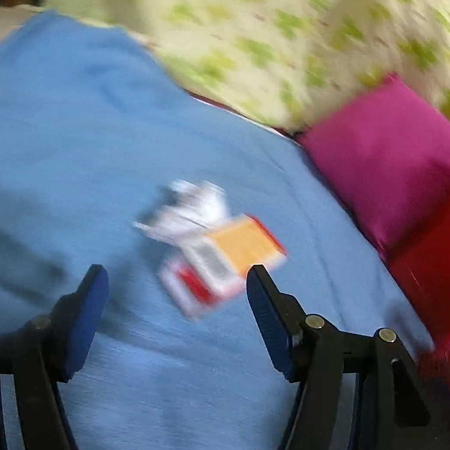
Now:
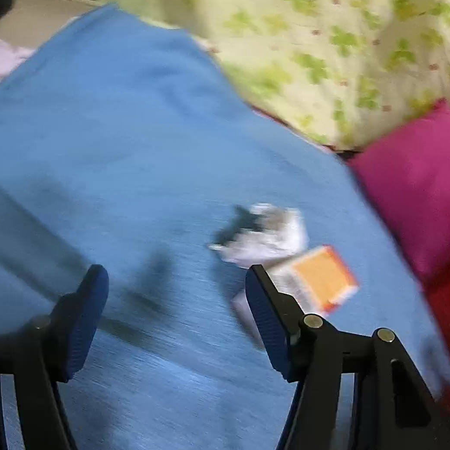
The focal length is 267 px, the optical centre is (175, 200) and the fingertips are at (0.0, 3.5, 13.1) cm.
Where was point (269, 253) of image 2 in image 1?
[188, 226]
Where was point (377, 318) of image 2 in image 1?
[327, 287]
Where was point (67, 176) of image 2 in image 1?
[11, 177]
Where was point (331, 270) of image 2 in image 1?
[256, 240]
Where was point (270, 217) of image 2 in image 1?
[189, 190]
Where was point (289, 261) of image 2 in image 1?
[208, 232]
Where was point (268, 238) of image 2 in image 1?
[187, 211]
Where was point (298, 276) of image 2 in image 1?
[216, 246]
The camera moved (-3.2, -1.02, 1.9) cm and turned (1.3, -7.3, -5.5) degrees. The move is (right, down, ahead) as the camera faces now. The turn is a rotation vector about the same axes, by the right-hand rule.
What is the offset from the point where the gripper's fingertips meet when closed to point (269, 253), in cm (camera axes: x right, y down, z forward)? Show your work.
Match in image 1: (188, 226)
Lens distortion: too large to triangulate
Depth by eye ≈ 16.9 cm
Right of the camera ≈ 6.3 cm
Down from the camera ≈ 3.5 cm
Offset = (right, down, depth) - fingertips = (6.3, 3.5, 16.9) - (0.0, 3.5, 13.1) = (6.3, 0.0, 3.8) cm
Between the fingers? no
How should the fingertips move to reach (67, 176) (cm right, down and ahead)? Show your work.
Match in image 1: (11, 177)
Lens distortion: too large to triangulate
Depth by eye ≈ 19.9 cm
Right of the camera ≈ -8.6 cm
Down from the camera ≈ -2.0 cm
Offset = (right, down, depth) - fingertips = (-8.6, -2.0, 19.9) - (0.0, 3.5, 13.1) = (-8.6, -5.5, 6.8) cm
Between the fingers? no
